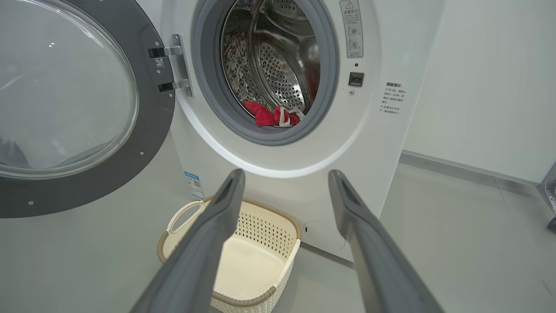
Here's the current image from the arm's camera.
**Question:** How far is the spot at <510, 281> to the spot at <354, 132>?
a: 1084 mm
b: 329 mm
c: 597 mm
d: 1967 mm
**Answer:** c

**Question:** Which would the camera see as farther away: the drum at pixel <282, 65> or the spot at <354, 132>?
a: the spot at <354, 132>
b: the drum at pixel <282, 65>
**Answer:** b

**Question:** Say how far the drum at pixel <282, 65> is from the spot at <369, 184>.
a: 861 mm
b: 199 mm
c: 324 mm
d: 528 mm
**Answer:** d

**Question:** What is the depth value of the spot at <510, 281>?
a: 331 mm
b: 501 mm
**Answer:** b

